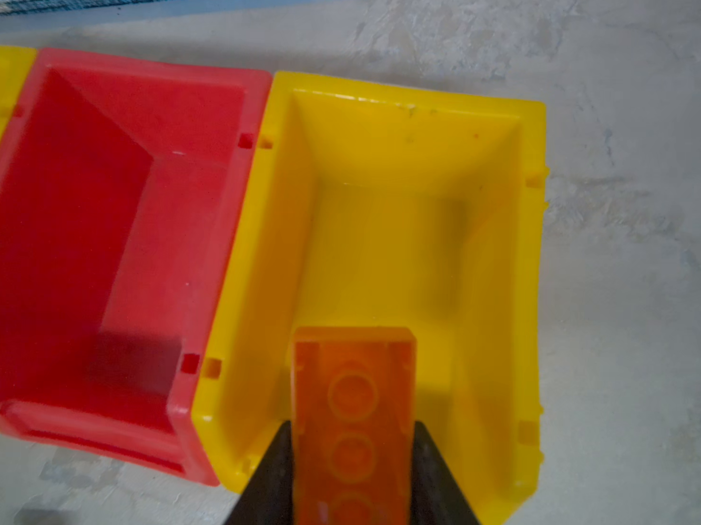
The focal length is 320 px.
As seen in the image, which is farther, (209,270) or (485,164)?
(485,164)

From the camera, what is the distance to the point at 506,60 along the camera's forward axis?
0.758 feet

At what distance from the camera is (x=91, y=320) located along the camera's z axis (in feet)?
0.64

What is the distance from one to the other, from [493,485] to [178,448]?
0.13 meters

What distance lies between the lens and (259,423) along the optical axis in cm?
15.4

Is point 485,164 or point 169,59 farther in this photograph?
point 169,59

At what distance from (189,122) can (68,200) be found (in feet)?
0.24

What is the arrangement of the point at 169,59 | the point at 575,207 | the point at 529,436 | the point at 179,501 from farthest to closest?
the point at 169,59 > the point at 575,207 > the point at 179,501 > the point at 529,436

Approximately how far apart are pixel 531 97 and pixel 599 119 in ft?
0.15

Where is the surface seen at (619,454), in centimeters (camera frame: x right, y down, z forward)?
(14.6, 9.8, 17.3)

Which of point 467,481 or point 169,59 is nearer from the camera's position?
point 467,481

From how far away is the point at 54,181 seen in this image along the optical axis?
16.4 centimetres

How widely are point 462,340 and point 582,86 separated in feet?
0.62

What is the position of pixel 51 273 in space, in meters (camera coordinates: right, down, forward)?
(-0.156, 0.005, 0.168)

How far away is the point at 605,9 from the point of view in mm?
235

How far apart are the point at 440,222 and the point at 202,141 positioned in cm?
15.4

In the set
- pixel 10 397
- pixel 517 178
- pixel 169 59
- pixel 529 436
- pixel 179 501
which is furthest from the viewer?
pixel 169 59

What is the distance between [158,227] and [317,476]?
7.69 inches

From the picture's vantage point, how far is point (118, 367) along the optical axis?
19.5cm

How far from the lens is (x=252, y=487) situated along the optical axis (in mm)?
70

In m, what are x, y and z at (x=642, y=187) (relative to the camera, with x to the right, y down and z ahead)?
(0.186, -0.045, 0.204)

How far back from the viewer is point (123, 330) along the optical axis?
0.20 meters

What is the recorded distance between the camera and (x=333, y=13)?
251mm
